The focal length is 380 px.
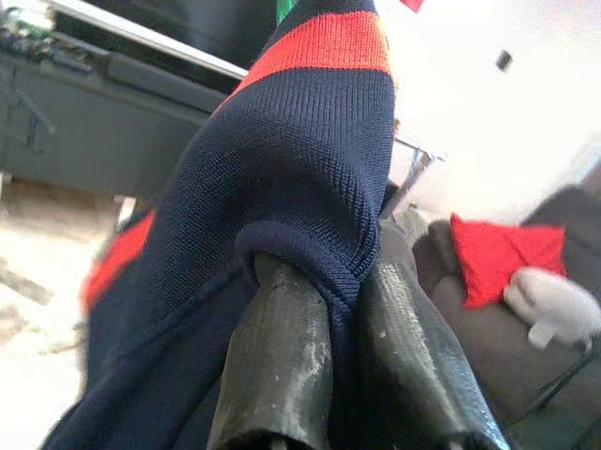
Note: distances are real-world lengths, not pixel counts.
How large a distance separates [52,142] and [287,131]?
3.814ft

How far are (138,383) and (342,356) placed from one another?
0.198 feet

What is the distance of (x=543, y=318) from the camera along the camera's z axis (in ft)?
3.594

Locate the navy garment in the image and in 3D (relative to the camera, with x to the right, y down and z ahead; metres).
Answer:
(281, 187), at (-0.004, -0.009, 0.083)

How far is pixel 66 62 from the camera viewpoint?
3.342 feet

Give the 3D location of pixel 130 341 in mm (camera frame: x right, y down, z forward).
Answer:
(-45, 30, 100)

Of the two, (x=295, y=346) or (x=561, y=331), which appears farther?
(x=561, y=331)

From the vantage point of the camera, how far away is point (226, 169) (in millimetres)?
91

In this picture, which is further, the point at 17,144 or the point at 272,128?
the point at 17,144

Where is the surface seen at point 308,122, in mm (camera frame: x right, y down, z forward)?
(2, -23, 82)

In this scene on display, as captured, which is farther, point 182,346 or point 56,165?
point 56,165

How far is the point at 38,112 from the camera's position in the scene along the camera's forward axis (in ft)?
3.145

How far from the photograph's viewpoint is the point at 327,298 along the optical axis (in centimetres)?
6.4

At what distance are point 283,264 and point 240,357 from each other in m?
0.018

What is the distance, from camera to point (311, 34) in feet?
0.353

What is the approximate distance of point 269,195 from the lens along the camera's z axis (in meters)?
0.086

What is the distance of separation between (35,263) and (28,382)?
0.378 meters

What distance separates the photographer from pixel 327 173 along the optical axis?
0.075m
